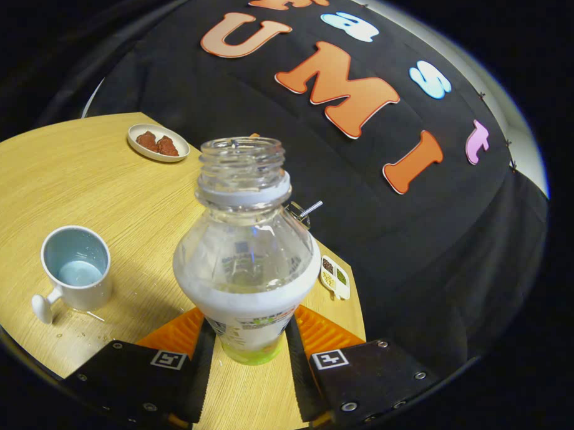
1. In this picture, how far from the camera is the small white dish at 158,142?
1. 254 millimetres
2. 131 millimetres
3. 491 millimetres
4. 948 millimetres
3
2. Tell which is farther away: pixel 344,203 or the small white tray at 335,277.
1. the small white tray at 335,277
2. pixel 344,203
2
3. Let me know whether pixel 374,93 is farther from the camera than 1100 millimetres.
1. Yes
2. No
2
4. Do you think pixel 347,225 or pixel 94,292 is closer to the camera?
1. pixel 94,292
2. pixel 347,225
1
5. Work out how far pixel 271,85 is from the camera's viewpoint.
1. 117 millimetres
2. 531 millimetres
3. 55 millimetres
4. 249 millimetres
2
